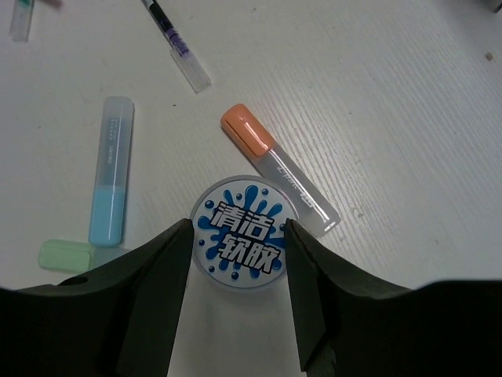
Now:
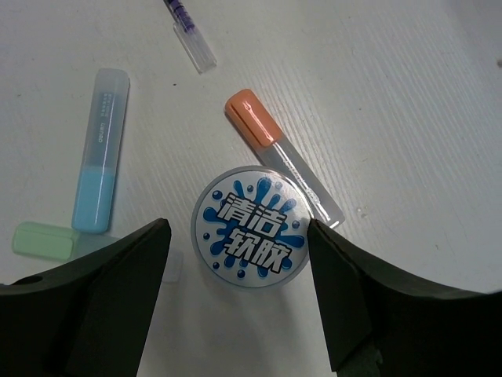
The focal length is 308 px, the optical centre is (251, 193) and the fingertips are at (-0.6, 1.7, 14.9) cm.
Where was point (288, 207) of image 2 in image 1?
[275, 212]
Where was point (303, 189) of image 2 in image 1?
[296, 194]
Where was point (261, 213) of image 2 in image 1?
[250, 218]
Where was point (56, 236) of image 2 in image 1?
[75, 251]
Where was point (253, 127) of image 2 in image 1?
[248, 139]
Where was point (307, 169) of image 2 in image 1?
[300, 174]
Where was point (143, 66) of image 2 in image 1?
[145, 91]
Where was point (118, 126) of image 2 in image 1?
[126, 148]
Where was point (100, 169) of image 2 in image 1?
[110, 187]
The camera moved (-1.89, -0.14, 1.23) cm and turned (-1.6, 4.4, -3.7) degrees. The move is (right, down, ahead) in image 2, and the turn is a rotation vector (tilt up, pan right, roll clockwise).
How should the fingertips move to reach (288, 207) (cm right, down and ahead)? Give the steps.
Match in image 1: (275, 212)
Lens distortion: small
With the camera's turn undone = (275, 212) rotated by (1.6, -4.4, 3.7) degrees = (250, 204)
Disparity in x = 250 - 288 = -38 px
Pixels from centre = 250 - 251 = -1 px
Depth = (focal length * move right - pixels from centre * move ahead) / disparity = (308 * (-1.89) - (-1) * 1.23) / (-38) = (-582.12 - (-1.23)) / (-38) = -580.89 / (-38) = 15.3 cm
Right of the camera = (x - centre x) * depth / focal length = (288 - 251) * 15.3 / 308 = 1.8 cm
Down from the camera = (y - centre y) * depth / focal length = (207 - 193) * 15.3 / 308 = 0.7 cm
From the fingertips = (right, down, depth) - fingertips = (1.8, 0.7, 15.3) - (-0.6, 1.7, 14.9) = (2.4, -1.0, 0.4) cm
Between the fingers? maybe
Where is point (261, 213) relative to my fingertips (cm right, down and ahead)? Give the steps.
Match in image 1: (250, 218)
Lens distortion: small
With the camera's turn undone = (250, 218) rotated by (1.6, -4.4, 3.7) degrees = (225, 209)
Disparity in x = 225 - 261 = -36 px
Pixels from centre = 225 - 251 = -26 px
Depth = (focal length * move right - pixels from centre * move ahead) / disparity = (308 * (-1.89) - (-26) * 1.23) / (-36) = (-582.12 - (-31.98)) / (-36) = -550.14 / (-36) = 15.3 cm
Right of the camera = (x - centre x) * depth / focal length = (261 - 251) * 15.3 / 308 = 0.5 cm
Down from the camera = (y - centre y) * depth / focal length = (213 - 193) * 15.3 / 308 = 1.0 cm
From the fingertips = (right, down, depth) - fingertips = (0.5, 1.0, 15.3) - (-0.6, 1.7, 14.9) = (1.1, -0.7, 0.4) cm
Between the fingers? maybe
